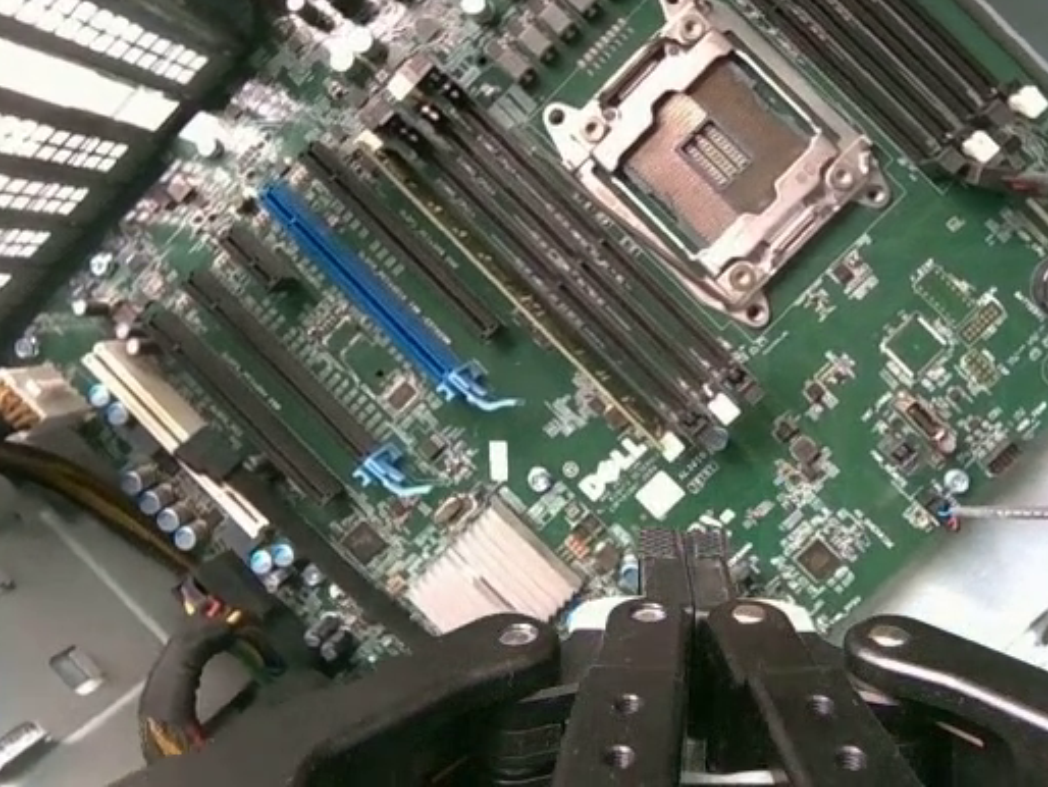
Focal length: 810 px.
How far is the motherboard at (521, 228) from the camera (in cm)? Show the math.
True size: about 27.9 cm
Opposite edges: (303, 19), (887, 579)
Apparent size = sqrt((887 - 303)^2 + (579 - 19)^2) = 809 px
Distance = focal length * true size / apparent size = 810 * 27.9 / 809 = 27.9 cm
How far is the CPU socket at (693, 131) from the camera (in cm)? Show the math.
True size: about 8.3 cm
Opposite edges: (627, 66), (806, 242)
Apparent size = sqrt((806 - 627)^2 + (242 - 66)^2) = 251 px
Distance = focal length * true size / apparent size = 810 * 8.3 / 251 = 26.8 cm
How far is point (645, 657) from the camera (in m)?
0.094
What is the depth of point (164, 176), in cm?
28.3
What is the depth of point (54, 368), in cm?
28.7
